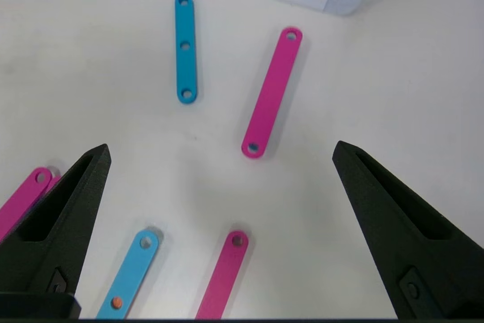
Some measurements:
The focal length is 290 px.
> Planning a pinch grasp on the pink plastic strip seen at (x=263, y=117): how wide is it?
2.0 centimeters.
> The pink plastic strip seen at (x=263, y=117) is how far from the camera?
24.7 centimeters.
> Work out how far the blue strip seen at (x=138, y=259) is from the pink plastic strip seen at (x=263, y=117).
15.5 centimeters.
